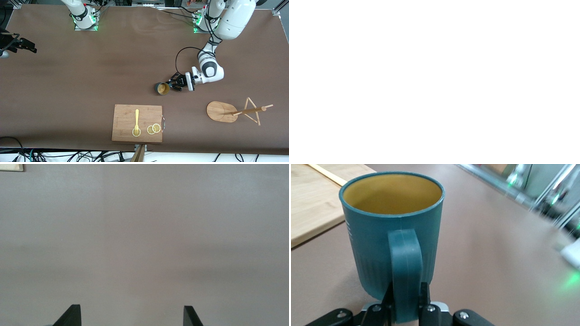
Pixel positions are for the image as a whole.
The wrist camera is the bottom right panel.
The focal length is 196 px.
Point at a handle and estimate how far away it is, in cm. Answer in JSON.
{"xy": [405, 268], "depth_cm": 10.8}
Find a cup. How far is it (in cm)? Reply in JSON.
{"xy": [384, 228], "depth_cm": 11.6}
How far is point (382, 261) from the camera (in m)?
0.130
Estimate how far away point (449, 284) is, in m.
0.304
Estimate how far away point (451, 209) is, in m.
0.589
